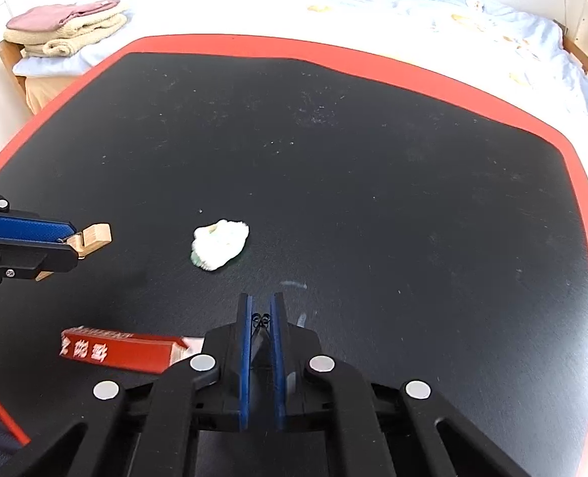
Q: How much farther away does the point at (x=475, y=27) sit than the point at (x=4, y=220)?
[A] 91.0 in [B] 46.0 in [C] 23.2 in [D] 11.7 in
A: C
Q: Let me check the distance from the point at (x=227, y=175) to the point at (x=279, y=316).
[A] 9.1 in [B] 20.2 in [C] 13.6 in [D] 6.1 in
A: D
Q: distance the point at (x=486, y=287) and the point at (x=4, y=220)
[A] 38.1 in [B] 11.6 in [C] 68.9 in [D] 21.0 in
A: B
